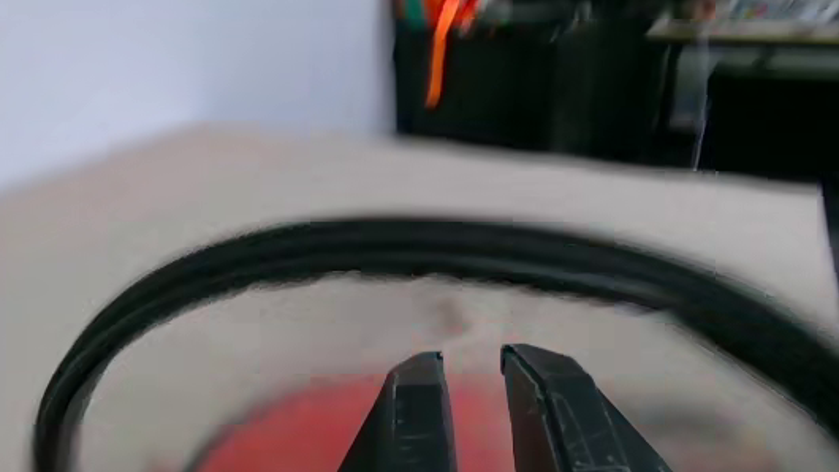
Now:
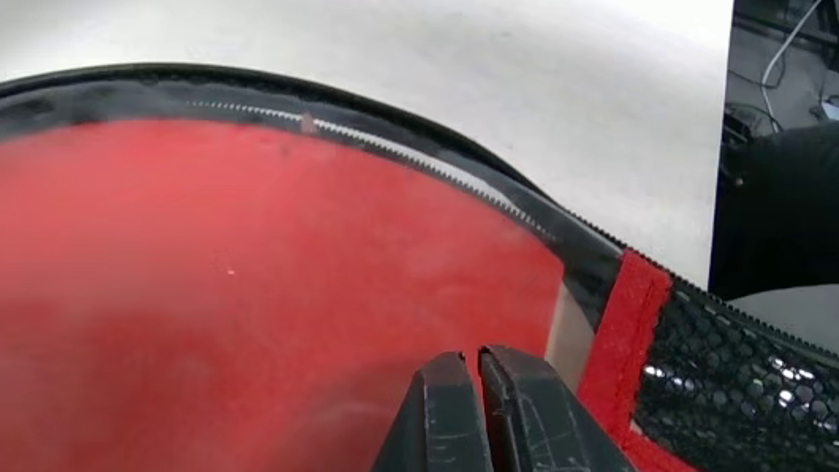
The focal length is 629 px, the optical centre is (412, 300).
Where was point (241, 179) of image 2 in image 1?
hidden
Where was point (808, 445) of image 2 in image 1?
out of view
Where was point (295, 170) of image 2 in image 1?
hidden
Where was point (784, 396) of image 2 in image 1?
out of view
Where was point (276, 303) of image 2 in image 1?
out of view
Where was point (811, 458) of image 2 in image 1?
out of view
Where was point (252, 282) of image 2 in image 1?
out of view
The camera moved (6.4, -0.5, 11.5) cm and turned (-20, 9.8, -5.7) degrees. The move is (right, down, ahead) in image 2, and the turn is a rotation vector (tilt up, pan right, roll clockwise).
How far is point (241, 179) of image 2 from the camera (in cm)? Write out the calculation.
Same point in image 1: hidden, so can't triangulate
Depth ~ 13.8 cm
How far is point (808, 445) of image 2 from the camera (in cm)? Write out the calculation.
Same point in image 1: out of view, so can't triangulate
Depth ~ 11.6 cm
